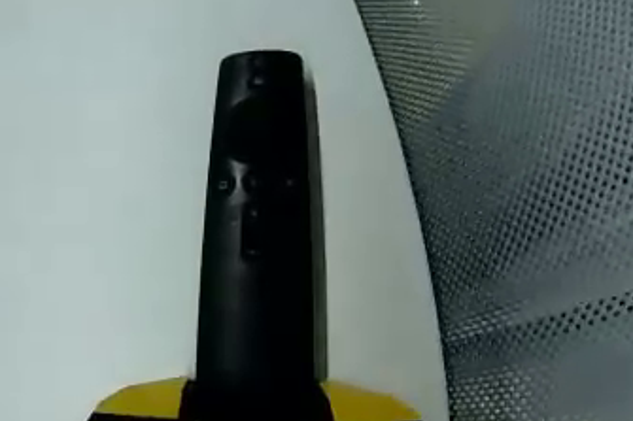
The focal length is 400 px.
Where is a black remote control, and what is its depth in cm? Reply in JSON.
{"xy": [254, 376], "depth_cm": 10.6}
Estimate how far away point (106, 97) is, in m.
0.181
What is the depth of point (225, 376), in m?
0.107
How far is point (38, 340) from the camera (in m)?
0.131
